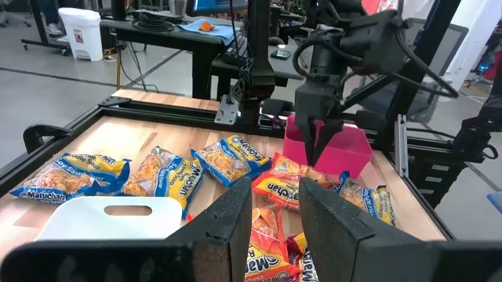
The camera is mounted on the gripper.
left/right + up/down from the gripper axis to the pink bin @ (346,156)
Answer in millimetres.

174 mm right; 141 mm down

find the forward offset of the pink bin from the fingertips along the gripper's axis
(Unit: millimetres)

371 mm

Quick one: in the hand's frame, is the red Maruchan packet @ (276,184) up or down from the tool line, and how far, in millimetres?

161 mm down

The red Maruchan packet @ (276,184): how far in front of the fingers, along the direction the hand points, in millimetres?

293 mm

